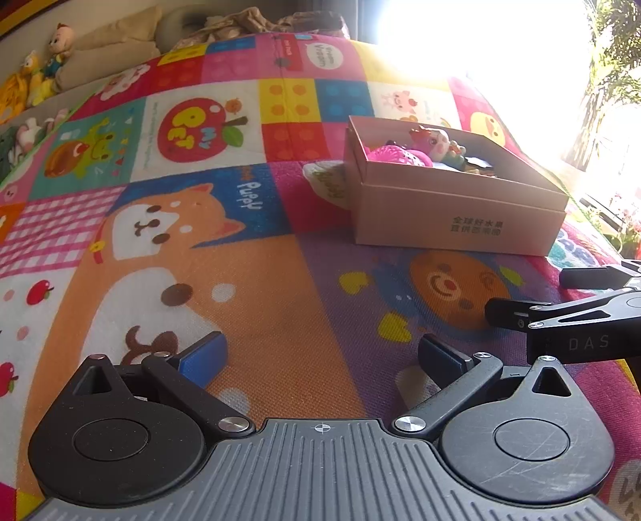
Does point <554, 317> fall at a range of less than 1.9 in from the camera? nope
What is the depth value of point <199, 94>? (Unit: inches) It's roughly 16.4 in from the lens.
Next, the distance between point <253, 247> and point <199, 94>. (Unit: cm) Somewhere around 36.5 cm.
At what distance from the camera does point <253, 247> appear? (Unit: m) I'd estimate 0.232 m.
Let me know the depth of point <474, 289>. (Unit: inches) I'd estimate 7.9 in.
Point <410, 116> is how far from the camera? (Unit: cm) Its depth is about 50.2 cm.
